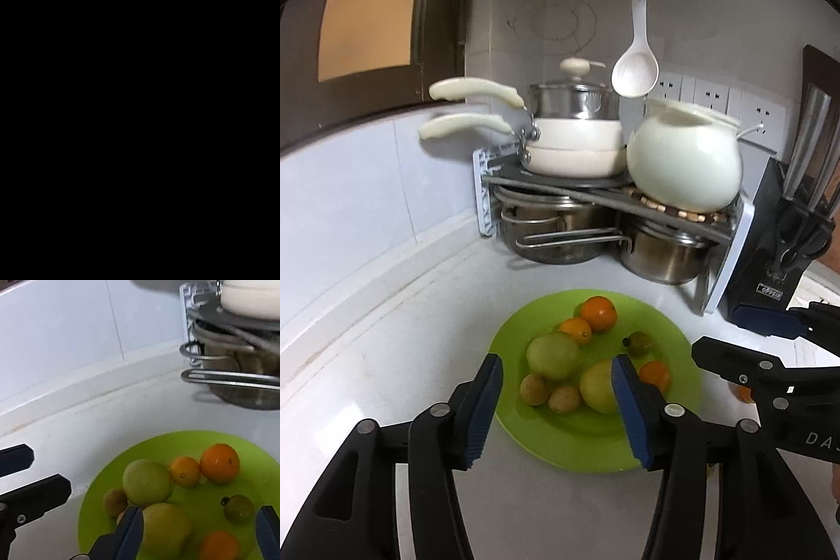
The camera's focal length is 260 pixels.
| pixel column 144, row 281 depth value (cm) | 40.8 |
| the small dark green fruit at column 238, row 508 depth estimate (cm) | 20.8 |
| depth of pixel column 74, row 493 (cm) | 30.9 |
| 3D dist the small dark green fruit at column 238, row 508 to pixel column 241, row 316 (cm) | 24.5 |
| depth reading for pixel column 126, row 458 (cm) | 30.9 |
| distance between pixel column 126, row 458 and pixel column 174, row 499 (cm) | 8.1 |
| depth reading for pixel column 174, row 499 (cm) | 26.1 |
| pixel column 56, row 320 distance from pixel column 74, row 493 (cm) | 28.6 |
